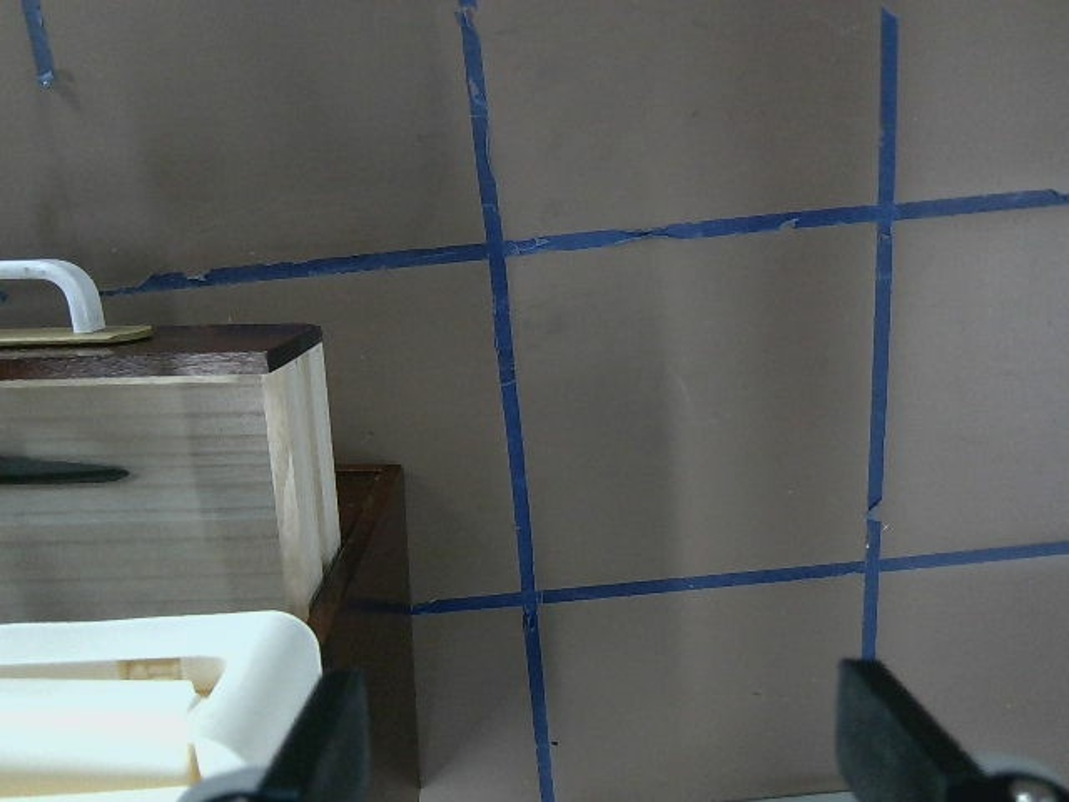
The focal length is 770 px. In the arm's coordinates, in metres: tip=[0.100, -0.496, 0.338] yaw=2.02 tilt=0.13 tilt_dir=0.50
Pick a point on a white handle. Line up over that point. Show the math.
White handle: at (69, 276)
Where the gripper would land: (554, 375)
Error right in the picture: about -0.203 m
Error up in the picture: about 0.076 m
Picture right, in the arm's axes = (cos(yaw), sin(yaw)) = (cos(2.02), sin(2.02)) = (-0.434, 0.901)
Picture up, in the arm's axes = (-sin(yaw), cos(yaw)) = (-0.901, -0.434)
Move = error right * picture right + error up * picture up = -0.203 * (-0.434, 0.901) + 0.076 * (-0.901, -0.434) = (0.020, -0.216) m
Goal = tip + move = (0.100, -0.496) + (0.020, -0.216) = (0.120, -0.712) m
Length of the move = sqrt(0.020^2 + (-0.216)^2) = 0.217 m
Already lined up (within 0.02 m)? 0.217 >= 0.02, so no
